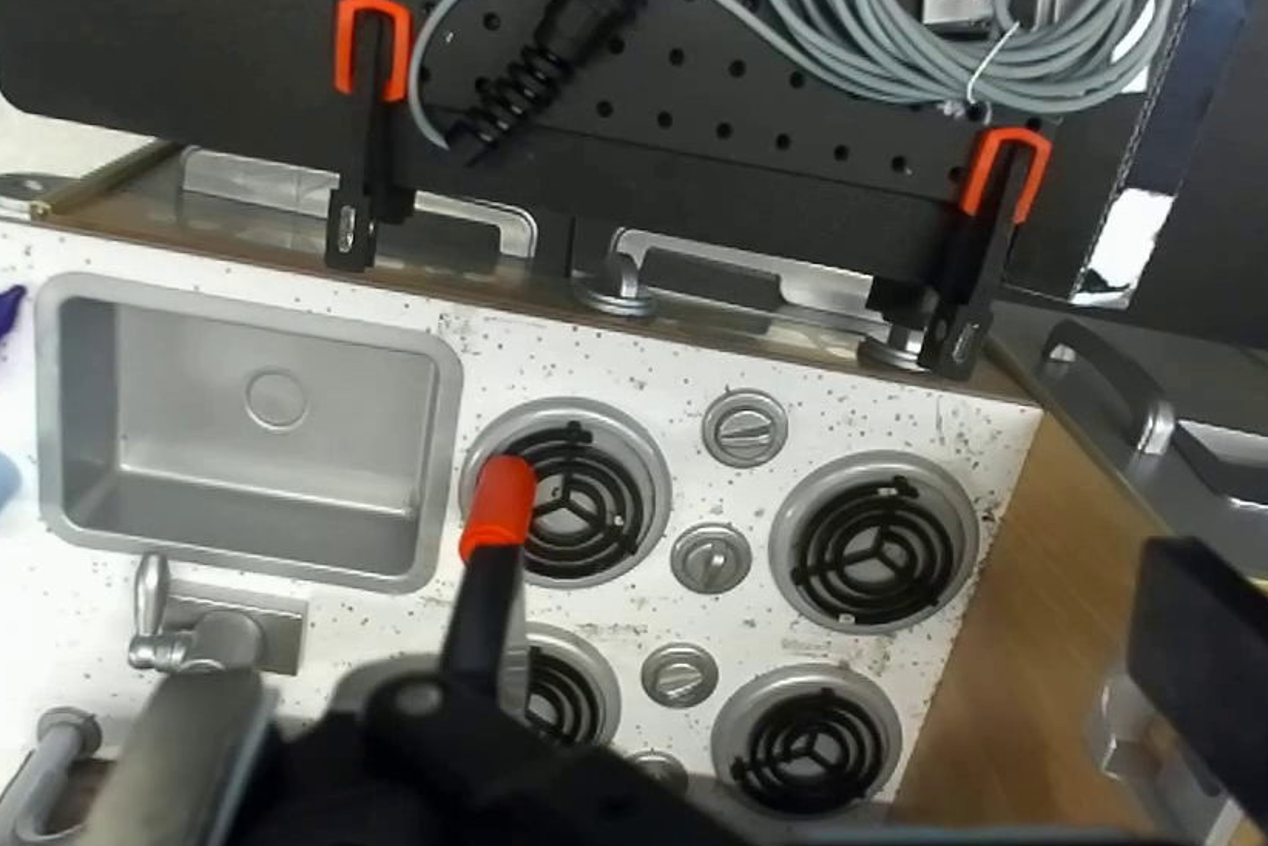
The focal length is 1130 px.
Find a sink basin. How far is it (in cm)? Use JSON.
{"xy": [247, 423], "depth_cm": 77.3}
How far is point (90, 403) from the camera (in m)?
0.737
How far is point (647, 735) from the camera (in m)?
0.795
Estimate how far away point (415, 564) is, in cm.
75.0
